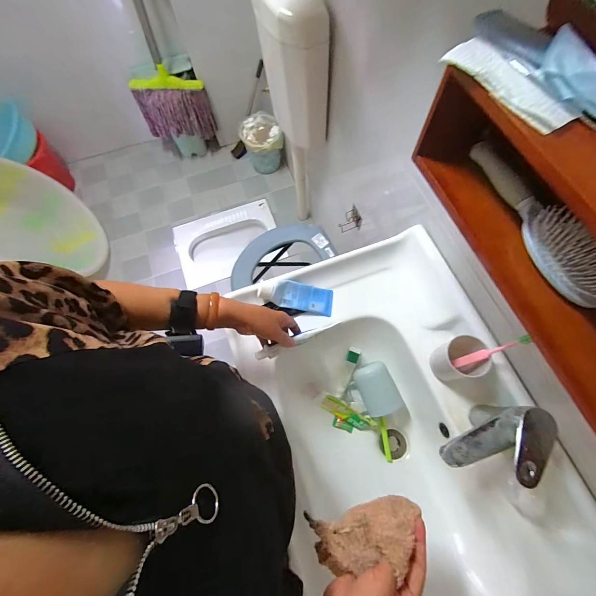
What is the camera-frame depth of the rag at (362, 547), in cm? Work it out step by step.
Edges: (303, 515), (421, 515)
Real size parallel to the image plane ≈ 14.3 cm
Apparent size = 421 - 303 = 118 px
Focal length ≈ 290 px
Depth = focal length * real size / apparent size = 290 * 14.3 / 118 = 35.1 cm
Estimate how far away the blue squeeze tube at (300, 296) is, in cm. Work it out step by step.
Edges: (258, 293), (333, 300)
Real size parallel to the image plane ≈ 16.0 cm
Apparent size = sqrt((333 - 258)^2 + (300 - 293)^2) = 75 px
Depth = focal length * real size / apparent size = 290 * 16.0 / 75 = 61.9 cm
